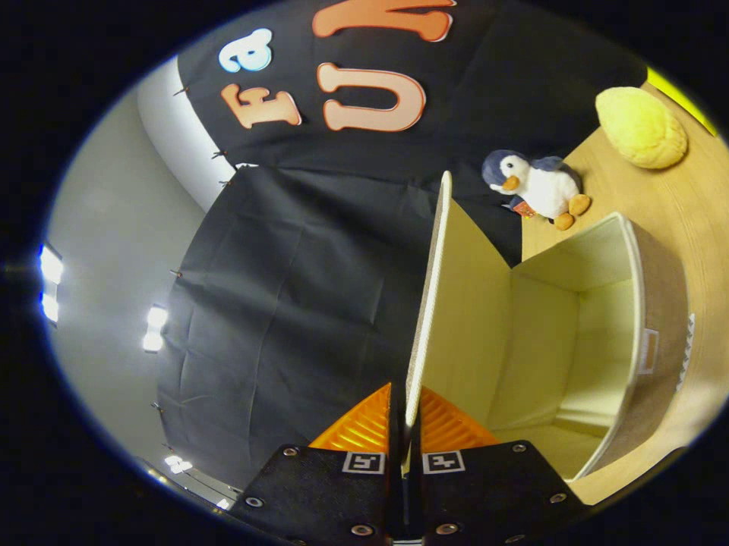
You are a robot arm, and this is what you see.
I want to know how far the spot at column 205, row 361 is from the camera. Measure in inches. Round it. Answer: Around 36 in.
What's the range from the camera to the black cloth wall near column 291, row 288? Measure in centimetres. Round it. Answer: It's about 101 cm away.
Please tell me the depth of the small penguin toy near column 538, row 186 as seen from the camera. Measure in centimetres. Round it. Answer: Close to 37 cm.
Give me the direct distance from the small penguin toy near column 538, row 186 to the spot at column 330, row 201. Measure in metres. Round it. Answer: approx 0.90 m
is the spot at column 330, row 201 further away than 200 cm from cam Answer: No
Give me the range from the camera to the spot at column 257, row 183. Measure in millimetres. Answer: The depth is 1260 mm.
